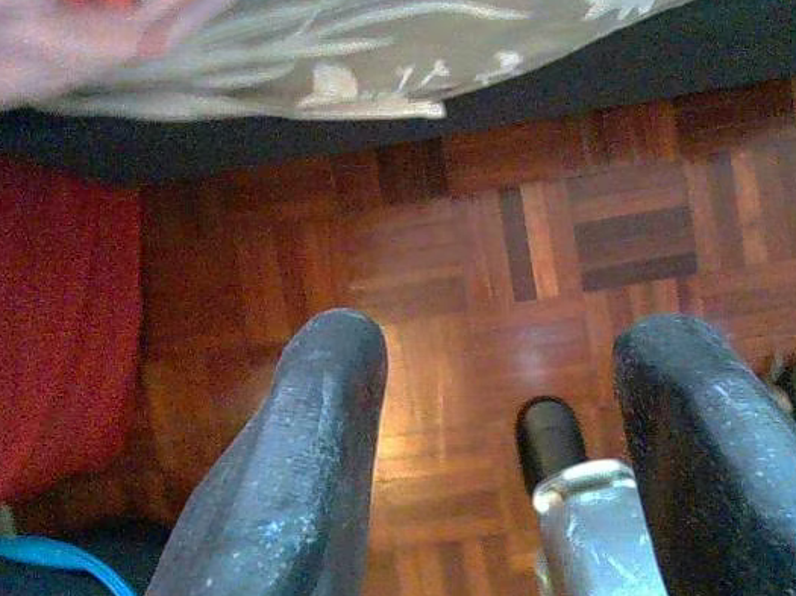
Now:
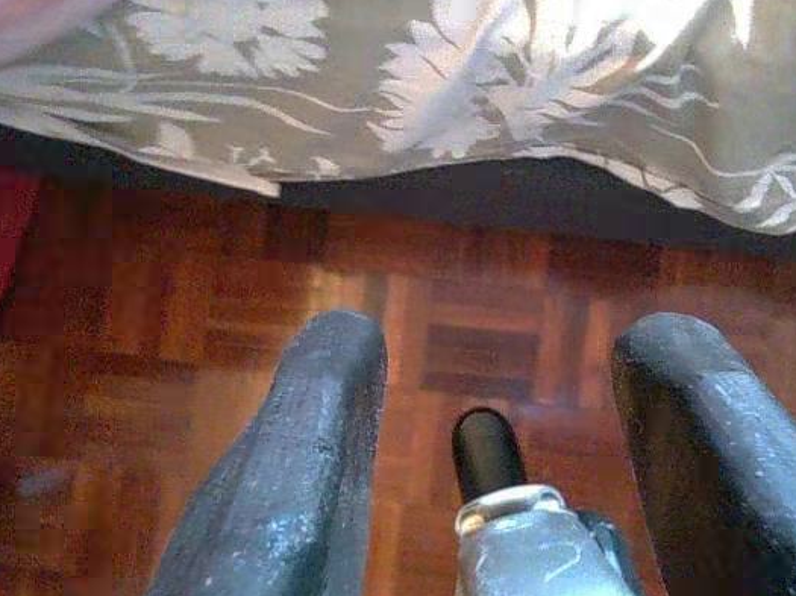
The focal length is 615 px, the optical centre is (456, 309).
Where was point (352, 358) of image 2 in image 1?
on the gripper
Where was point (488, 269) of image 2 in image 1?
[619, 152]
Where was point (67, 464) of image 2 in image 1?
hidden
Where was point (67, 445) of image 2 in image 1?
hidden
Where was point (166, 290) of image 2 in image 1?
[297, 266]
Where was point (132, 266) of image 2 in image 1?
[256, 252]
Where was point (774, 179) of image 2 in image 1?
out of view
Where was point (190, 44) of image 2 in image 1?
out of view
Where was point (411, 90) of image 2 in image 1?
out of view
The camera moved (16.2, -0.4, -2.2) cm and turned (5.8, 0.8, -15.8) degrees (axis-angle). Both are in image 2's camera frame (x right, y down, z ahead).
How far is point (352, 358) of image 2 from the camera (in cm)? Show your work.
In image 1: it moves with the camera, so can't triangulate
Depth: about 8.1 cm
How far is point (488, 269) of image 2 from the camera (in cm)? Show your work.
In image 1: (619, 152)
Lens distortion: small
Corrected for the turn = (619, 152) rotated by (-5.8, -0.8, 15.8) degrees = (635, 264)
Parallax in x = 635 - 488 = 147 px
Pixels from centre = 635 - 456 = 179 px
Depth = (focal length * move right - pixels from centre * move ahead) / parallax = (615 * 16.2 - 179 * (-2.2)) / 147 = (9963 - (-393.8)) / 147 = 10356.8 / 147 = 70.5 cm
